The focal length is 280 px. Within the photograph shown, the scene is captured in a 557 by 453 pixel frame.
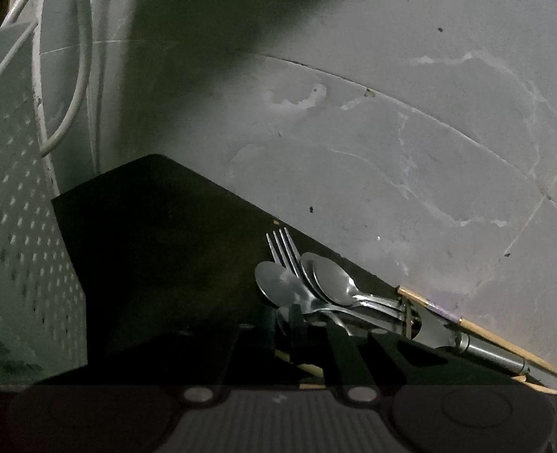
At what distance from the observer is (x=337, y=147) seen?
201mm

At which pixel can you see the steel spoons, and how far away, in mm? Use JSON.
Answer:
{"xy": [314, 282], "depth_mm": 192}

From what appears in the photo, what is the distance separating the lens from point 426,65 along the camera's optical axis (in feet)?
0.448

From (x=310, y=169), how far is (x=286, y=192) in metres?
0.034

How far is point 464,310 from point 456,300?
0.047 ft

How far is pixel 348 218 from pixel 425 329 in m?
0.110

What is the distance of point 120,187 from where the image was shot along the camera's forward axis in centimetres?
25.0

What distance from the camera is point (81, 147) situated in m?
0.426

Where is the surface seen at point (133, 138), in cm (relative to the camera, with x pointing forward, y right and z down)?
(33.2, -19.7, -12.4)

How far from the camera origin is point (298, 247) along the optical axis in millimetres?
237

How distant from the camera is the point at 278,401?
0.166ft

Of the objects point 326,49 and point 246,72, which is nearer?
point 326,49

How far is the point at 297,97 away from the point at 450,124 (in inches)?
4.41

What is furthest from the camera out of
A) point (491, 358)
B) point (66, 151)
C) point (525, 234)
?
point (66, 151)

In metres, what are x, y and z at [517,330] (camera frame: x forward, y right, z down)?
(0.172, 0.218, 0.089)

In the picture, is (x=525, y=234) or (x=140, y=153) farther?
(x=140, y=153)

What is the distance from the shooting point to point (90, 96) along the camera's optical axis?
0.350 metres

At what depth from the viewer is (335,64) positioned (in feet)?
0.553
